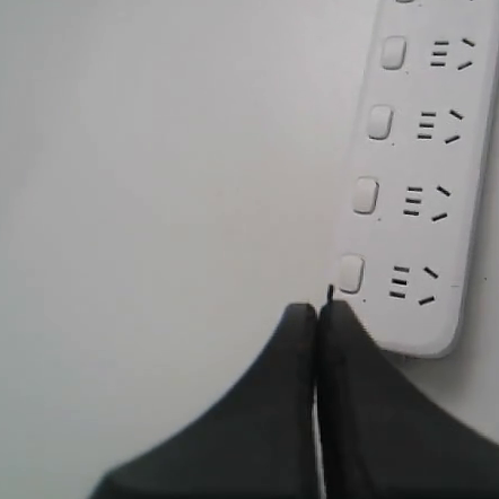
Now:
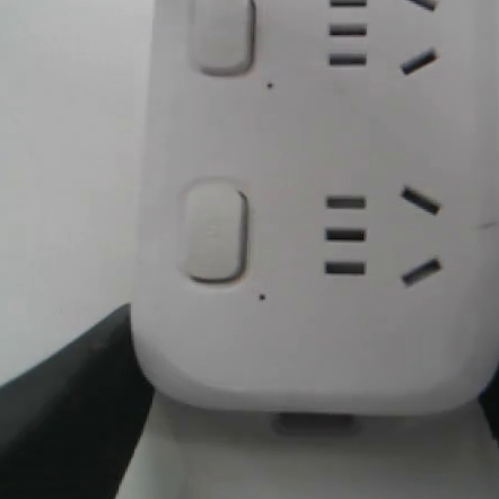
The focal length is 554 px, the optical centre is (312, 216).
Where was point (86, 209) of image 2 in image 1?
[304, 261]
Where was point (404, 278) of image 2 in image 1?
[419, 302]
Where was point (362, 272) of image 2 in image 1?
[404, 297]
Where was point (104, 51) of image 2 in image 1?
[316, 194]
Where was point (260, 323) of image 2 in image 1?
[365, 311]
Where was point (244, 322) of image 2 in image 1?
[359, 310]
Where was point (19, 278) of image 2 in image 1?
[276, 288]
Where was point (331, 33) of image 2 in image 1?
[404, 203]
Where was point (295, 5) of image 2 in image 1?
[390, 191]
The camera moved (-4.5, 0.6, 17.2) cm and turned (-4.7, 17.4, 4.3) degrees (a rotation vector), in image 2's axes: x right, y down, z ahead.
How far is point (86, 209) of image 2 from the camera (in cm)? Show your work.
In image 1: (304, 261)
Lens distortion: small
With the camera's turn undone = (304, 261) rotated by (4.7, -17.4, -4.3) degrees = (132, 223)
Shift in x = 132 - 86 = 46 px
Pixels from centre = 132 - 312 = -180 px
Depth = (focal length * move right - pixels from centre * move ahead) / shift = (554 * (-4.5) - (-180) * 17.2) / 46 = (-2493 - (-3096)) / 46 = 603 / 46 = 13.1 cm
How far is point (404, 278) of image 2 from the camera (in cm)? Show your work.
In image 1: (419, 302)
Lens distortion: small
With the camera's turn undone = (419, 302) rotated by (4.7, -17.4, -4.3) degrees = (253, 253)
Shift in x = 253 - 404 = -151 px
Pixels from centre = 253 - 312 = -59 px
Depth = (focal length * move right - pixels from centre * move ahead) / shift = (554 * (-4.5) - (-59) * 17.2) / (-151) = (-2493 - (-1014.8)) / (-151) = -1478.2 / (-151) = 9.8 cm
